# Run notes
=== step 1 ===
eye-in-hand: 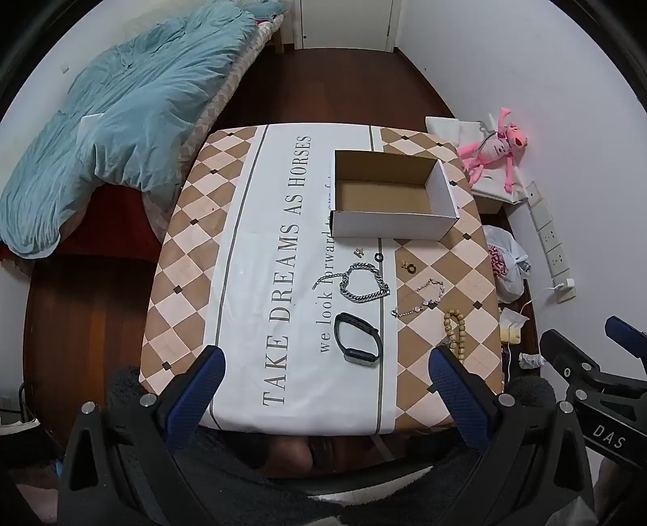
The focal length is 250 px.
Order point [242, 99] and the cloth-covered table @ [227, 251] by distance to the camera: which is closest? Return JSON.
{"value": "cloth-covered table @ [227, 251]"}
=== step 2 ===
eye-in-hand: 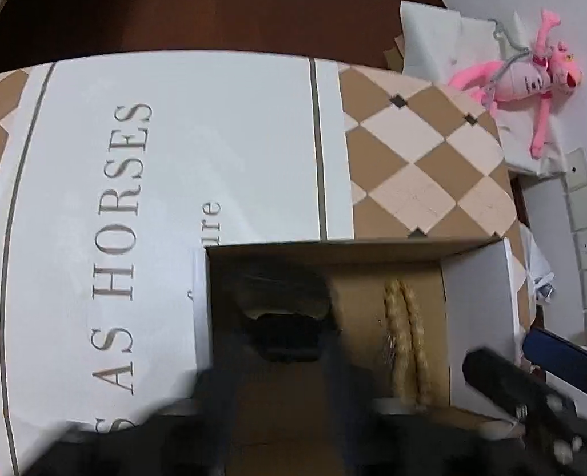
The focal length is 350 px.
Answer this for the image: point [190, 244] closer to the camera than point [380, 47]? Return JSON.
{"value": true}
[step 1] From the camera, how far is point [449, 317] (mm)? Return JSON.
{"value_mm": 320}
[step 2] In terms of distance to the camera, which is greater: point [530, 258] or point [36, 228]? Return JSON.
{"value": "point [530, 258]"}
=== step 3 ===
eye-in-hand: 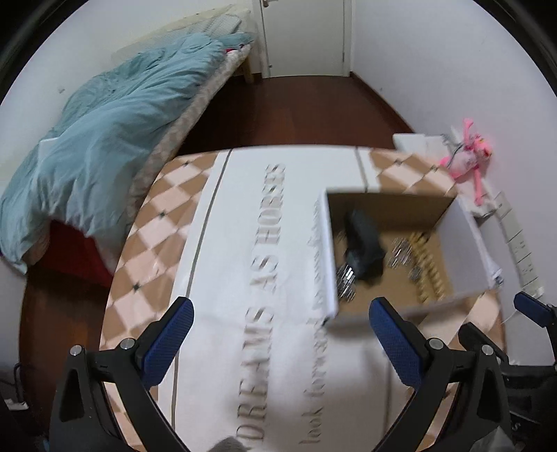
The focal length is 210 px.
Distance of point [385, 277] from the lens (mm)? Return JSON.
{"value_mm": 218}
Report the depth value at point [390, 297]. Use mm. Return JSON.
{"value_mm": 206}
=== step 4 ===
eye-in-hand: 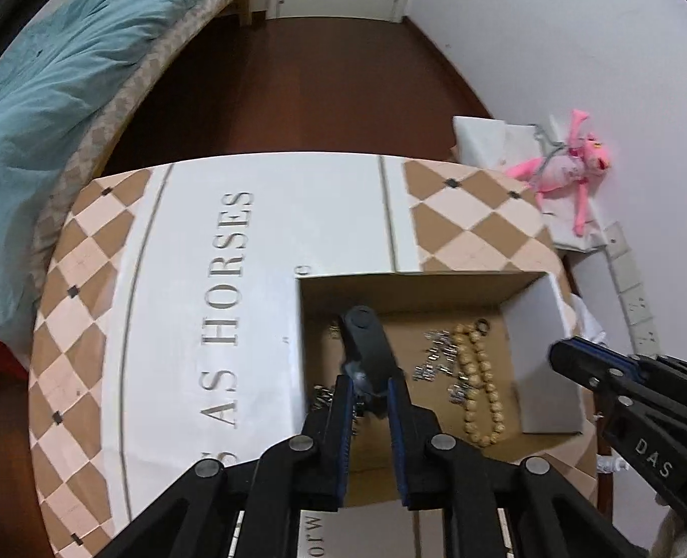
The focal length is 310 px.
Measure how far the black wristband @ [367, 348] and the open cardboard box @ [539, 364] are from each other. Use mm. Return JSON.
{"value_mm": 137}
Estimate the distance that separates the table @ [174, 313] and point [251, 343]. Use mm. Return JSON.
{"value_mm": 70}
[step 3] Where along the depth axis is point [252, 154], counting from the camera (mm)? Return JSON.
{"value_mm": 350}
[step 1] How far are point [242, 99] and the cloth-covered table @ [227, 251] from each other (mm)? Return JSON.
{"value_mm": 1415}
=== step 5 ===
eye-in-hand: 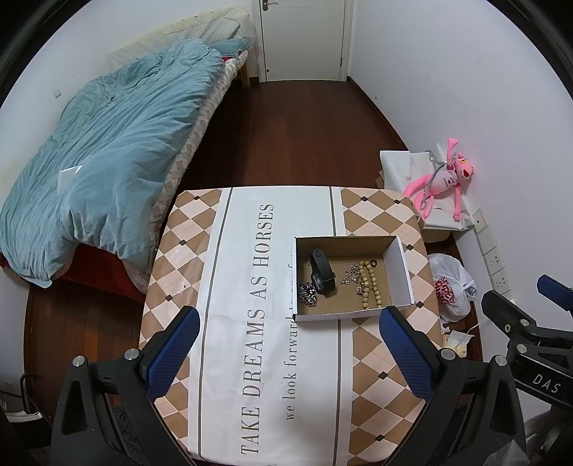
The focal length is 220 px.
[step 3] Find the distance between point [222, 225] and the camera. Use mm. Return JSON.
{"value_mm": 274}
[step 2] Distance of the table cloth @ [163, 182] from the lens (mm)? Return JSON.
{"value_mm": 221}
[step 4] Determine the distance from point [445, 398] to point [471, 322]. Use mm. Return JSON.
{"value_mm": 67}
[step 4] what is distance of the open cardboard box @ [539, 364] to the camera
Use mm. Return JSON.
{"value_mm": 189}
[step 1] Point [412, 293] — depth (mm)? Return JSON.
{"value_mm": 339}
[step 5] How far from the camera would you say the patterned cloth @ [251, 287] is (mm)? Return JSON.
{"value_mm": 374}
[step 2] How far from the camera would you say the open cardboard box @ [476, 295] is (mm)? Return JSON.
{"value_mm": 208}
